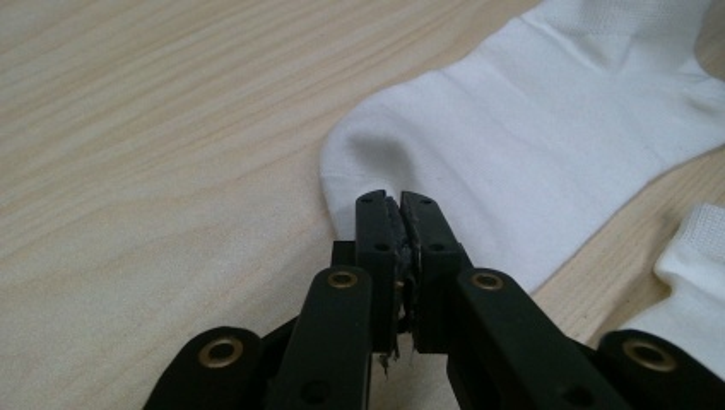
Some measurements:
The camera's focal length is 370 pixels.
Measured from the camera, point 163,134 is 13cm away.
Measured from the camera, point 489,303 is 6cm away.
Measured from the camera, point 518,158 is 12cm away.
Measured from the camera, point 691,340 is 11cm away.
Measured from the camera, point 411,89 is 13cm away.
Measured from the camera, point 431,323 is 8cm away.
